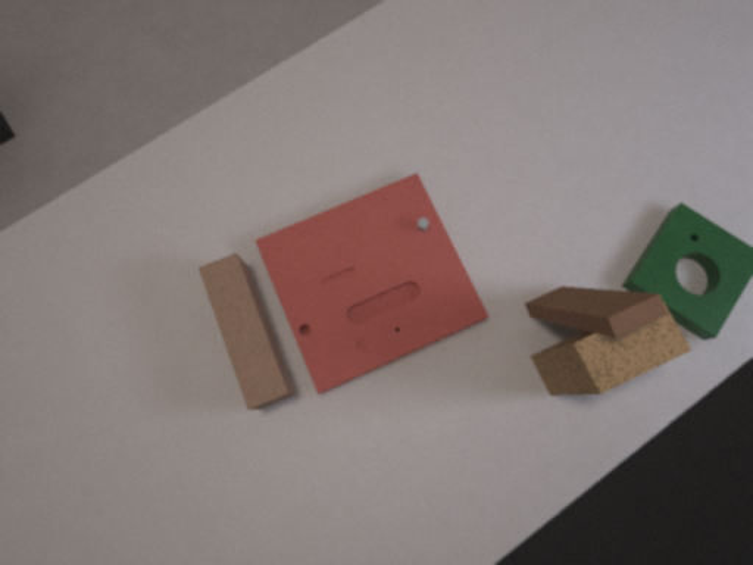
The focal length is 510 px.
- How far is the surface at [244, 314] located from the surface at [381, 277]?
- About 5 in.
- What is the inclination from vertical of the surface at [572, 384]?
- About 0°.
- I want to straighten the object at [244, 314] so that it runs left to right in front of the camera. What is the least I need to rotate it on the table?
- About 67°.
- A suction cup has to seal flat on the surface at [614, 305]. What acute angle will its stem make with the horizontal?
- About 17°.
